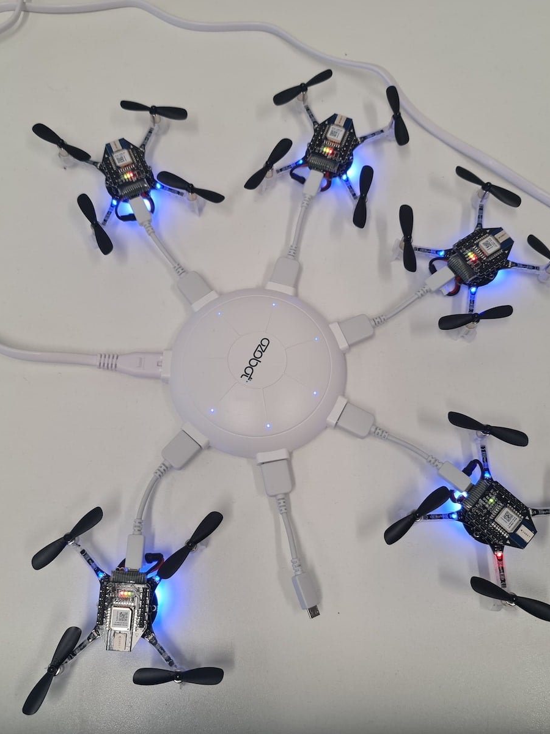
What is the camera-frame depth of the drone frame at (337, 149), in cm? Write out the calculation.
Opposite edges: (398, 93), (353, 221)
True span parallel to the image plane ≈ 9.1 cm
Span in the image = √((398 − 353)² + (221 − 93)²) = 136 px
Focal length ≈ 710 px
Depth = focal length × true span / span in the image = 710 × 9.1 / 136 = 47.5 cm
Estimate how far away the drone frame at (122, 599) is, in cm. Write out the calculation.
Opposite edges: (219, 512), (24, 713)
True span parallel to the image plane ≈ 15.1 cm
Span in the image = √((219 − 24)² + (713 − 512)²) = 280 px
Depth = focal length × true span / span in the image = 710 × 15.1 / 280 = 38.3 cm
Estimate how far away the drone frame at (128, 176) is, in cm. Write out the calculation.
Opposite edges: (43, 123), (102, 253)
True span parallel to the image plane ≈ 9.4 cm
Span in the image = √((102 − 43)² + (253 − 123)²) = 143 px
Depth = focal length × true span / span in the image = 710 × 9.4 / 143 = 46.7 cm
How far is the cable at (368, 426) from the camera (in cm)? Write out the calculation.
Opposite edges: (331, 410), (471, 480)
True span parallel to the image plane ≈ 9.1 cm
Span in the image = √((471 − 331)² + (480 − 410)²) = 157 px
Depth = focal length × true span / span in the image = 710 × 9.1 / 157 = 41.2 cm
